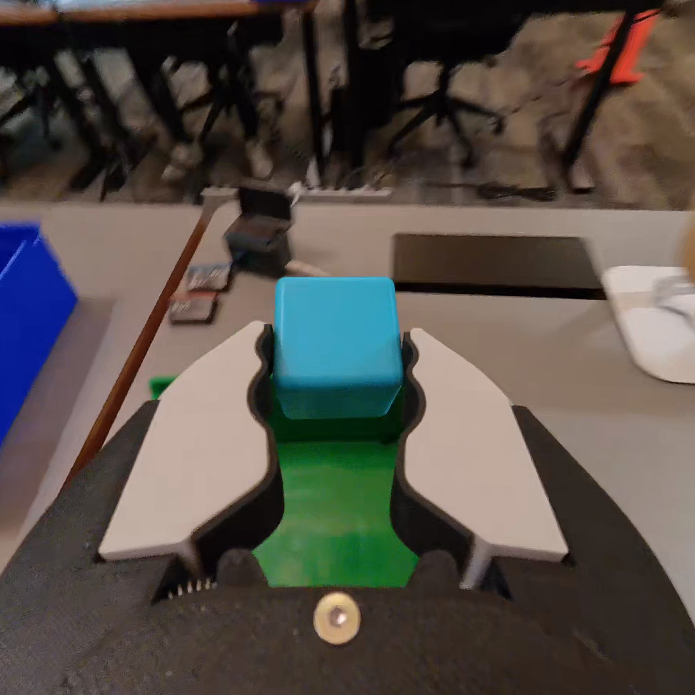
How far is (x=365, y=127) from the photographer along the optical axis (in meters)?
2.123

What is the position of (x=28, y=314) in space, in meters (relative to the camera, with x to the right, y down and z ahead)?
(-0.342, -0.035, 0.410)

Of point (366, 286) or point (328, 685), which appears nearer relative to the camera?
point (328, 685)

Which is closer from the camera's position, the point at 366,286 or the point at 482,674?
the point at 482,674

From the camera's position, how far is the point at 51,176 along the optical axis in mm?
2031

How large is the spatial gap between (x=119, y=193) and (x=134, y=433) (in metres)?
2.226

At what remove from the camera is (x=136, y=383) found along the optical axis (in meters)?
0.411

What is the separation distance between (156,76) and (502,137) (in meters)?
1.690

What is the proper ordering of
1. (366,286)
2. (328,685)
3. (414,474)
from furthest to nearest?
(366,286) → (414,474) → (328,685)

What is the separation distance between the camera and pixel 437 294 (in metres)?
0.489

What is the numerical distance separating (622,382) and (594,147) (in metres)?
2.155

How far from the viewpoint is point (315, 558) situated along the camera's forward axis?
0.302 metres

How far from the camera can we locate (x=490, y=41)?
1622 millimetres

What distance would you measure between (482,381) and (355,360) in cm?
3.8

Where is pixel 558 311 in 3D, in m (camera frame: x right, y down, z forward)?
(0.243, -0.041, 0.447)

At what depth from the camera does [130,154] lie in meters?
1.925

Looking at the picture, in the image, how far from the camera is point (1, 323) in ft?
1.224

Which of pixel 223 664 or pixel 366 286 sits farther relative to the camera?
pixel 366 286

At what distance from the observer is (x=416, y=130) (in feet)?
7.028

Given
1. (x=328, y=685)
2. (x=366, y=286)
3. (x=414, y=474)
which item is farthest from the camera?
(x=366, y=286)

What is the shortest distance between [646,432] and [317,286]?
379 mm

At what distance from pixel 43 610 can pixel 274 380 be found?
7.3cm

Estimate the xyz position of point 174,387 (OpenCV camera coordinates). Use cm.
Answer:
(-4.3, 1.0, 9.6)
